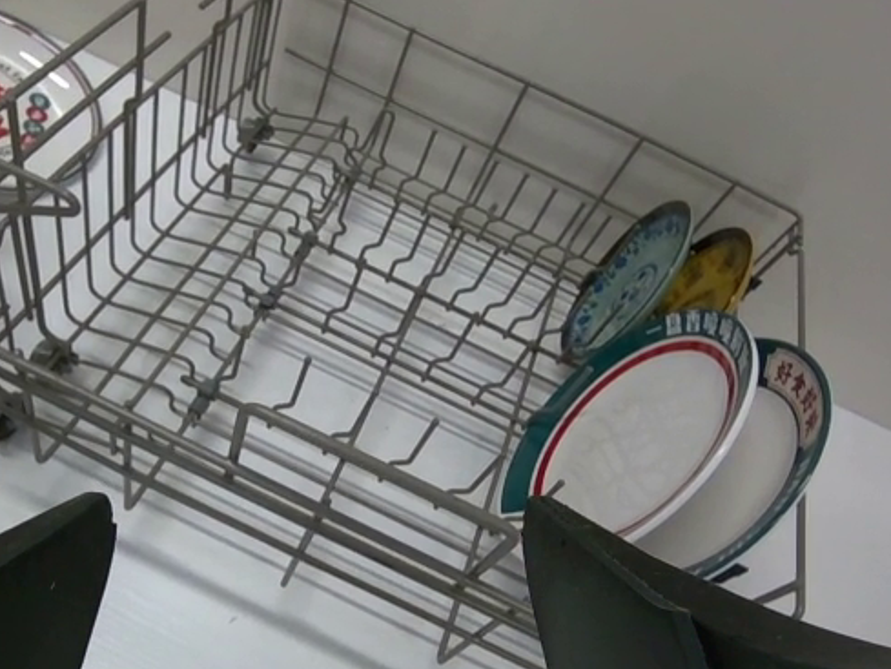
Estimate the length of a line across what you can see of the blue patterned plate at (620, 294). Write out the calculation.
Real size ≈ 14.8 cm
Opposite edges: (565, 355), (691, 214)
Size in pixels = √((691 − 565)² + (355 − 214)²) = 189 px
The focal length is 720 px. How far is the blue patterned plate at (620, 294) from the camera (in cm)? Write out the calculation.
Depth = focal length × real size / size in pixels = 720 × 14.8 / 189 = 56.4 cm
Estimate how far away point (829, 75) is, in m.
0.526
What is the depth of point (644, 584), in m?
0.094
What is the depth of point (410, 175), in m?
0.702
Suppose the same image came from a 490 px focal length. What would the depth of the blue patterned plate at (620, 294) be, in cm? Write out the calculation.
Depth = focal length × real size / size in pixels = 490 × 14.8 / 189 = 38.4 cm
